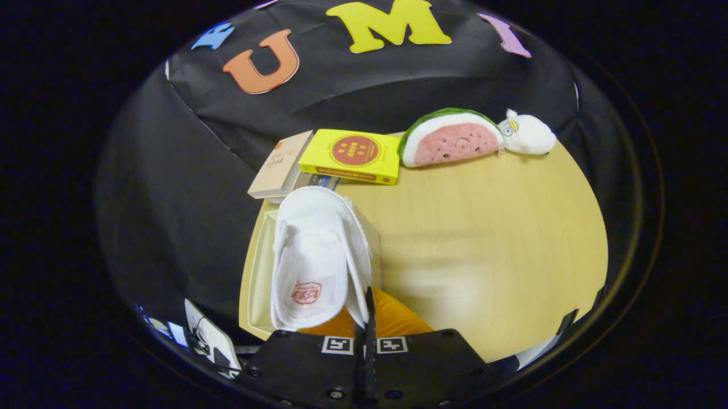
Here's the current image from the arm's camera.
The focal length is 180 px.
Depth to the yellow book at x=352, y=154, please. Measure in millimeters. A rough figure will do. Leave out the unit. -> 474
please estimate depth for the watermelon-slice plush at x=449, y=139
Measure in millimeters. A rough figure will do. Leave out the unit. -> 382
camera to the tan book at x=281, y=165 distance pls
Measure in millimeters. A rough figure will do. Leave out the unit. -> 495
Let me know the depth of the open cream storage box at x=260, y=271. Measure in millimeters. A rough figure will do. Leave out the unit. -> 271
What's the straight distance from the open cream storage box at x=260, y=271 over to the bare wooden tabletop at x=500, y=238? Measure in millimeters. A rough figure will do. Leave out the unit. -> 484
Given pixel x=433, y=119 and the bare wooden tabletop at x=500, y=238, return the one closer to the camera. -> bare wooden tabletop at x=500, y=238
need distance the tan book at x=281, y=165 to the yellow book at x=352, y=154
Measure in millimeters. A rough figure will do. Leave out the unit. -> 221
How far off is pixel x=513, y=204 from whoever took this picture? Measure in millimeters. A rough figure will do. Leave out the unit. -> 340
